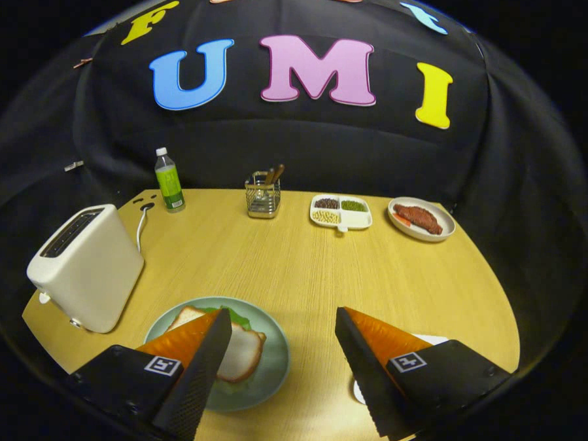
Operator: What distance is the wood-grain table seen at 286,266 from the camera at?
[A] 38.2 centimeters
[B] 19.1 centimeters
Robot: A
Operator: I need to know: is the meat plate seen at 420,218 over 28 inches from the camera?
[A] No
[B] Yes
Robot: A
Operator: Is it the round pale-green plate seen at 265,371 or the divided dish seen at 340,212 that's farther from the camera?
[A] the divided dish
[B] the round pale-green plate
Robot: A
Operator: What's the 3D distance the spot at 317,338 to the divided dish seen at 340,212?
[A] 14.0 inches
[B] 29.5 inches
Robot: A
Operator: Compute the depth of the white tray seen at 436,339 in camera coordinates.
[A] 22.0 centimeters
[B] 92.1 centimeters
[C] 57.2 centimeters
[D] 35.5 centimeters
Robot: A
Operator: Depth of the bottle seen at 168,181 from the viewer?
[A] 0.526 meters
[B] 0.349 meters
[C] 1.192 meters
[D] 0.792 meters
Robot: A
